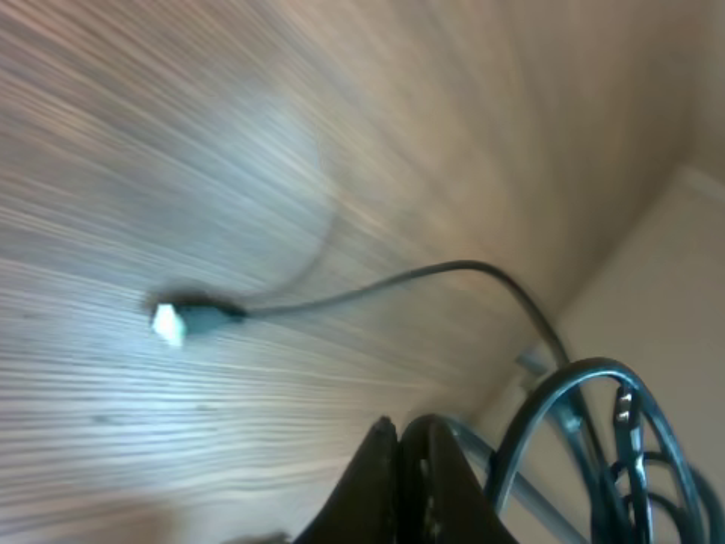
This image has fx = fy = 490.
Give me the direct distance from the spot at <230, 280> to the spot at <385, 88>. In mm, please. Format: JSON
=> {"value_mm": 127}
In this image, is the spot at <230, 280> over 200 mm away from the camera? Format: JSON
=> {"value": true}
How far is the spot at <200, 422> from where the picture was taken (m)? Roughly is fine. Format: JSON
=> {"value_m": 0.31}
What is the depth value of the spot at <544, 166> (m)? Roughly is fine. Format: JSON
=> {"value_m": 0.39}
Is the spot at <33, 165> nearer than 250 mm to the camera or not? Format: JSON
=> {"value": true}
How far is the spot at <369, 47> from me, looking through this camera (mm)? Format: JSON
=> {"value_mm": 230}
